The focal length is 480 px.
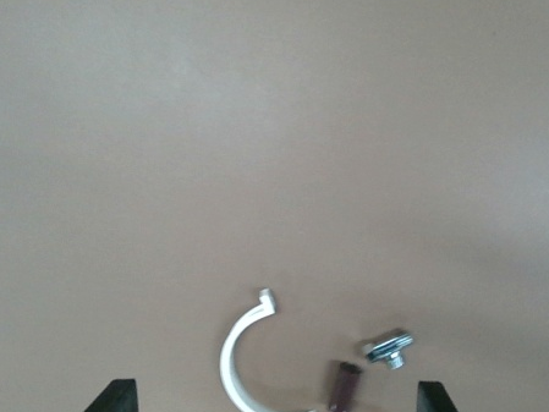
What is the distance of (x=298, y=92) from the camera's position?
564 millimetres

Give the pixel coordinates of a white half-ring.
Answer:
(226, 367)

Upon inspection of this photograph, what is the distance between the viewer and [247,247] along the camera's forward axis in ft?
1.94

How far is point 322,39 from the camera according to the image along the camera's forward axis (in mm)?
555

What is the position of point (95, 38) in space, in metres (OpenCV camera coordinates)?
(-0.210, -0.198, 0.584)

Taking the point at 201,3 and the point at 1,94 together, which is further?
the point at 1,94

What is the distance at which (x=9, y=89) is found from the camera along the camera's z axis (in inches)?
23.76

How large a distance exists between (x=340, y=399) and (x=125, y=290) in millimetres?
306

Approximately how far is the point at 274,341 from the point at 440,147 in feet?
1.04

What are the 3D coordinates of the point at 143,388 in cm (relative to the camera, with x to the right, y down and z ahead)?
(-17.3, 24.2, 62.8)

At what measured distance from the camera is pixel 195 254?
60.0cm

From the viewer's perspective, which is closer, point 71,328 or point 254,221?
point 254,221

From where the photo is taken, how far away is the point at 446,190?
21.87 inches

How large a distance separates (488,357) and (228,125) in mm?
434

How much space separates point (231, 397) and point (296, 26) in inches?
18.53

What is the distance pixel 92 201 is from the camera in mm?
607

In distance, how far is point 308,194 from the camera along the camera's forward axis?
0.58 m
